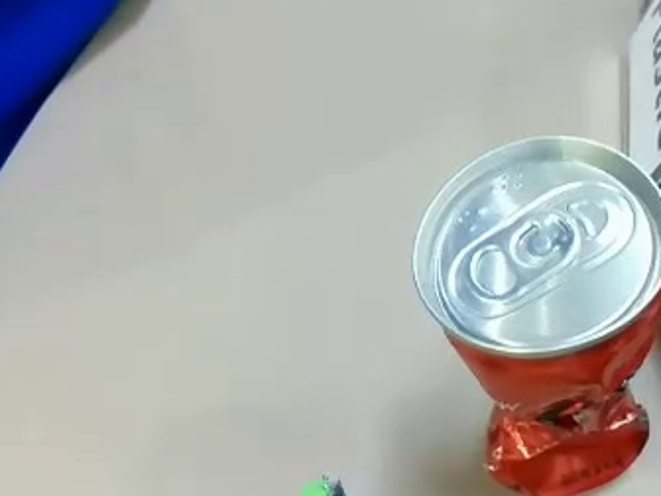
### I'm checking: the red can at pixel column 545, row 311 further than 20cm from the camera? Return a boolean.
False

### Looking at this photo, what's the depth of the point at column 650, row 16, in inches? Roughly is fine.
13in.

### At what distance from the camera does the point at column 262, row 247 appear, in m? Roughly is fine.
0.29m.

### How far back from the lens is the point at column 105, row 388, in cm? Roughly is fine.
26cm.

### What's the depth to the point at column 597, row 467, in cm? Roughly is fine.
20cm.

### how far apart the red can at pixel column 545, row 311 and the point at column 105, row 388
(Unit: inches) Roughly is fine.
7in.

